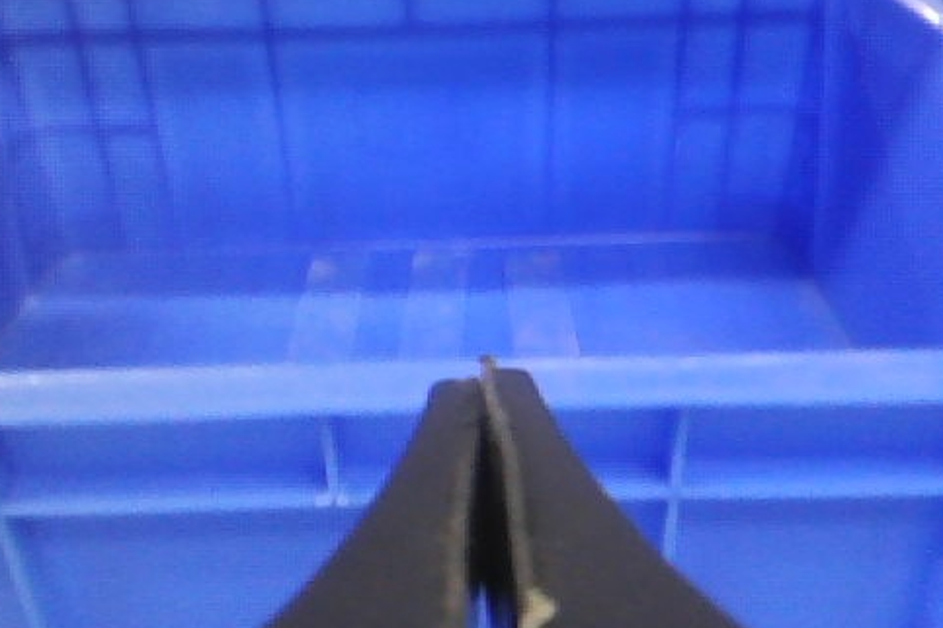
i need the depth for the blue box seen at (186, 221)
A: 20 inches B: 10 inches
A
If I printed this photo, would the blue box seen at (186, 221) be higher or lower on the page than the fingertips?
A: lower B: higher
B
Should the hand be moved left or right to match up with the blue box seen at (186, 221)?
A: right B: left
B
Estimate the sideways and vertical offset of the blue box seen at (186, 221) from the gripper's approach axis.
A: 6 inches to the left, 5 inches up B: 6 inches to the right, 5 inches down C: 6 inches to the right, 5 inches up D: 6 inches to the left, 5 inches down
D
